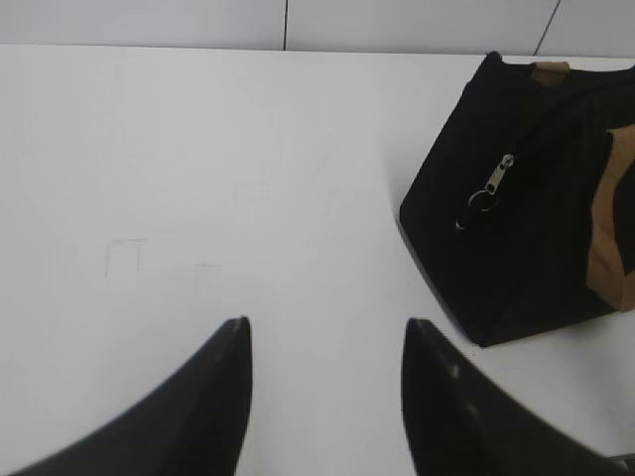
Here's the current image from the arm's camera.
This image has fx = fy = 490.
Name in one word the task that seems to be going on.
Grasping
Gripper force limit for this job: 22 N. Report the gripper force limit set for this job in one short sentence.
The gripper force limit is 22 N.
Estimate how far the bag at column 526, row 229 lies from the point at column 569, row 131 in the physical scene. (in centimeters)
6.6 cm.
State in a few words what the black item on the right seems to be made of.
Fabric, possibly canvas
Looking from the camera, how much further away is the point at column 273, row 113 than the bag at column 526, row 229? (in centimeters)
24.9 cm.
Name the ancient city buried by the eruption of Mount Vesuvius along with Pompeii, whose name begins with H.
Herculaneum
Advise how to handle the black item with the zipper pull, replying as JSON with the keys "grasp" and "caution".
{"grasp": "pinch a fold or edge of the fabric", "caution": "avoid snagging the zipper pull"}
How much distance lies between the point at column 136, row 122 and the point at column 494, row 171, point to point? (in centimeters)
38.9 cm.
